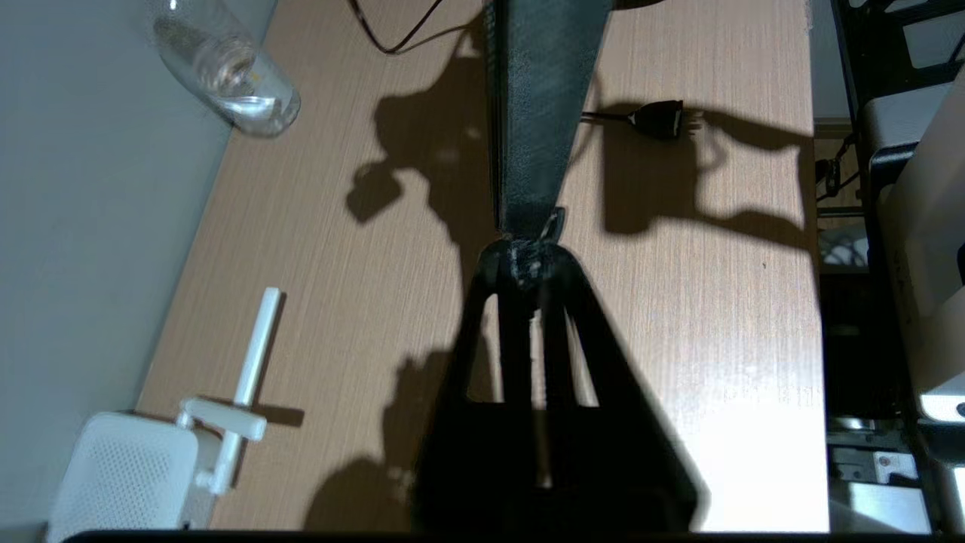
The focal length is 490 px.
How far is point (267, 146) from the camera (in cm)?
43.3
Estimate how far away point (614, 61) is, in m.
0.392
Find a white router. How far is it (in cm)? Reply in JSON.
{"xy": [121, 475], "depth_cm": 32.1}
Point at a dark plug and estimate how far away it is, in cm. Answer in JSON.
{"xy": [663, 121], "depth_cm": 35.3}
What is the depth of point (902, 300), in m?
0.353
